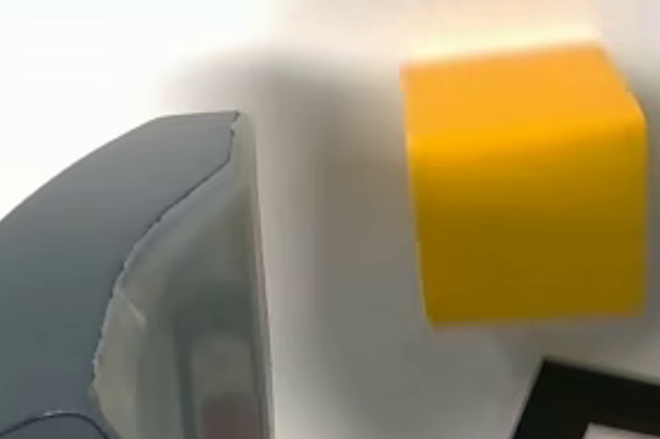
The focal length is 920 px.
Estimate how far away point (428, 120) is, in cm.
16.9
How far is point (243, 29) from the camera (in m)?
0.195
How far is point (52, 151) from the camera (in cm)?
21.5
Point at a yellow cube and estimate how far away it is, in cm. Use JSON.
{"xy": [522, 139], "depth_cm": 15.9}
